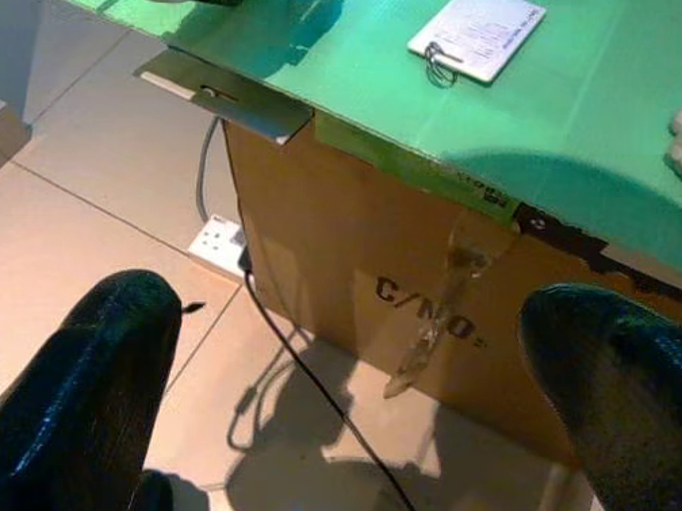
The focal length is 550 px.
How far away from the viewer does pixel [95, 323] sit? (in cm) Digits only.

7.3

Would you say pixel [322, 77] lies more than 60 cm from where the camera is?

No.

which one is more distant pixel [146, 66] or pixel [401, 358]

pixel [401, 358]

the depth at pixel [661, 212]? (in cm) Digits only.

25.4

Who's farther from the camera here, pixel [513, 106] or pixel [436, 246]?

pixel [436, 246]

